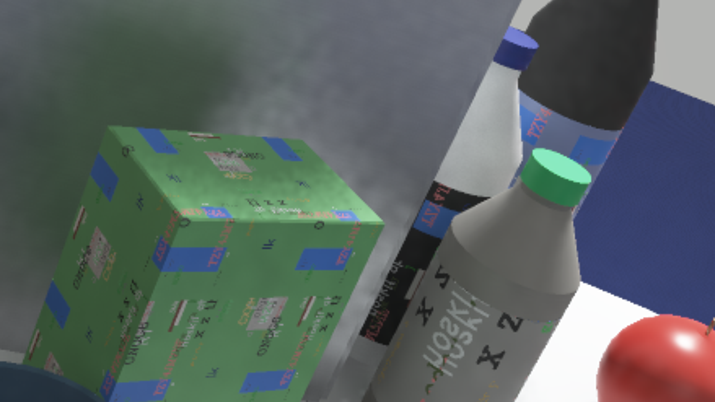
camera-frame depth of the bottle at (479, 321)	57.7 cm
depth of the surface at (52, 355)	45.4 cm
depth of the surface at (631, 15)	68.1 cm
